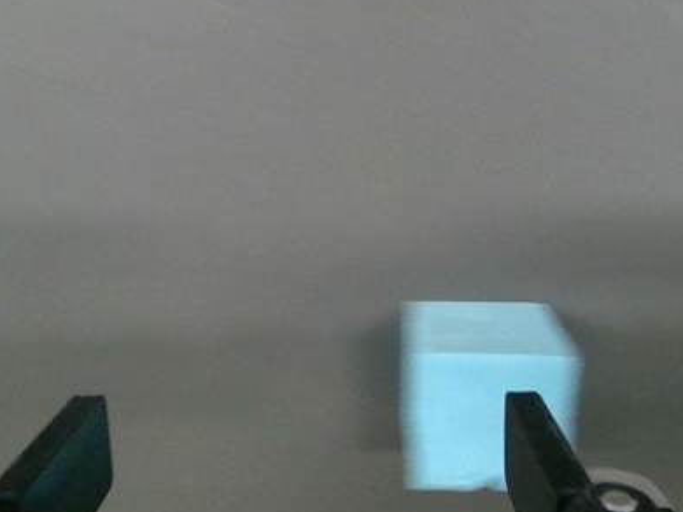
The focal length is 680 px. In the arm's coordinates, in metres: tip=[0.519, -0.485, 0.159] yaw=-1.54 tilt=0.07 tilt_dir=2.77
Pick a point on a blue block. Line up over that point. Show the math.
Blue block: pixel (478, 386)
Where the gripper would land: (339, 262)
Gap right in the image ≈ 0.056 m
Gap up in the image ≈ -0.033 m
Image right, in the arm's axes = (cos(yaw), sin(yaw)) = (cos(-1.54), sin(-1.54)) = (0.031, -1.000)
Image up, in the arm's axes = (-sin(yaw), cos(yaw)) = (1.000, 0.031)
Move = gap right · image right + gap up · image up = 0.056 · (0.031, -1.000) + (-0.033) · (1.000, 0.031) = (-0.031, -0.057) m
Target = tip + move = (0.519, -0.485) + (-0.031, -0.057) = (0.488, -0.542) m
Length of the move = √((-0.031)² + (-0.057)²) = 0.065 m
Already lined up (within 0.02 m)? 0.065 ≥ 0.02, so no
